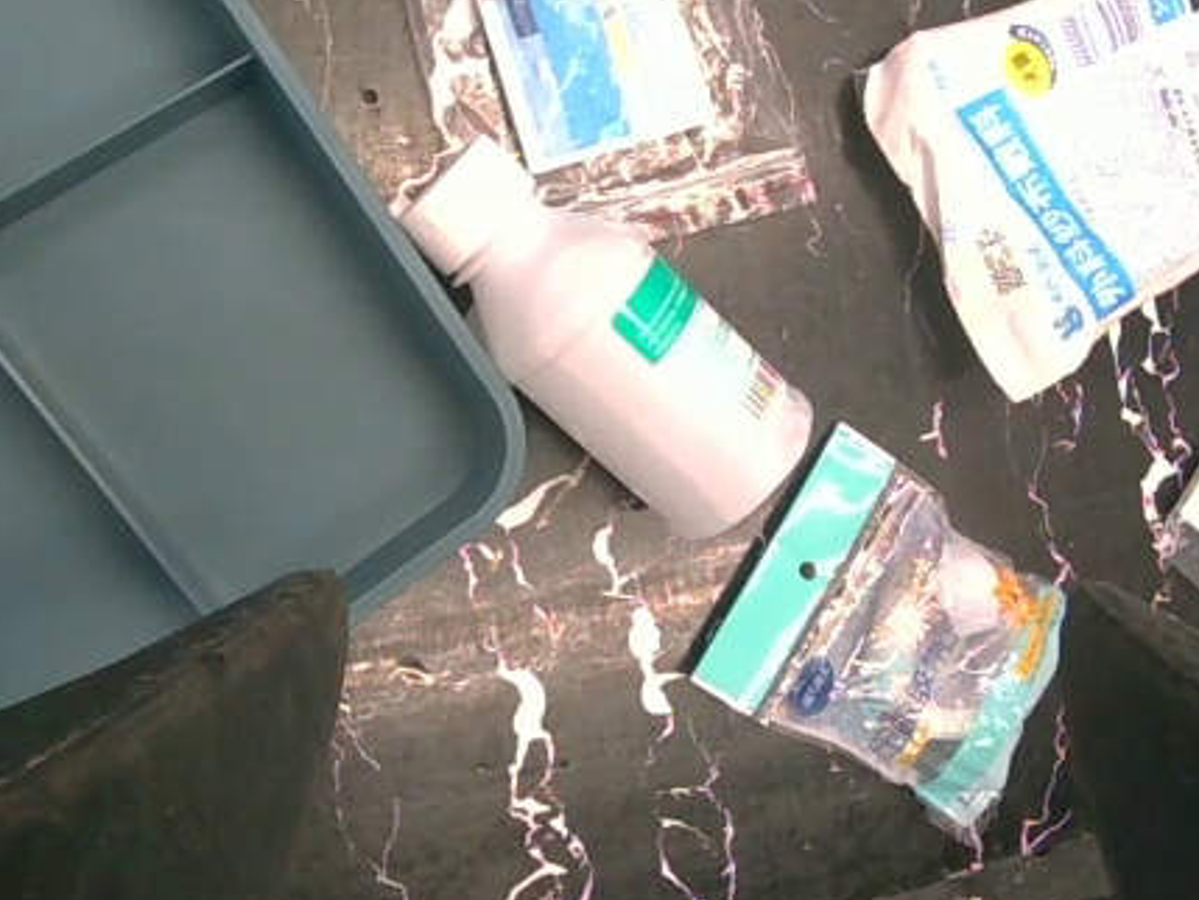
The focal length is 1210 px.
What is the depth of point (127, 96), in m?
0.257
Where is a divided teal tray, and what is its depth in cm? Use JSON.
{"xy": [26, 370], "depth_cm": 25.4}
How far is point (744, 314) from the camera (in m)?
0.317
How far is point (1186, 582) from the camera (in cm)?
38.0
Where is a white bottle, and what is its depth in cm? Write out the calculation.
Position in the image: (610, 342)
Endpoints: (441, 179), (765, 495)
Size in pixels = √((765 − 441)² + (495 − 179)²) = 453 px
Actual size ≈ 9.8 cm
Depth = focal length × actual size / size in pixels = 1210 × 9.8 / 453 = 26.2 cm
